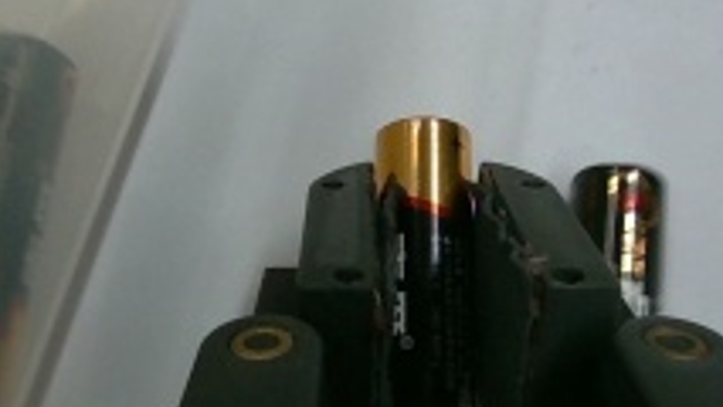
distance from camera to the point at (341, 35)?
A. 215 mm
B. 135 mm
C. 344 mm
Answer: B.
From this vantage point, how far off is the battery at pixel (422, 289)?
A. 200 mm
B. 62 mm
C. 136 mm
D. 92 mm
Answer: D.
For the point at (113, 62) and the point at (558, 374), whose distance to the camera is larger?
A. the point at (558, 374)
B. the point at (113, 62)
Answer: B.
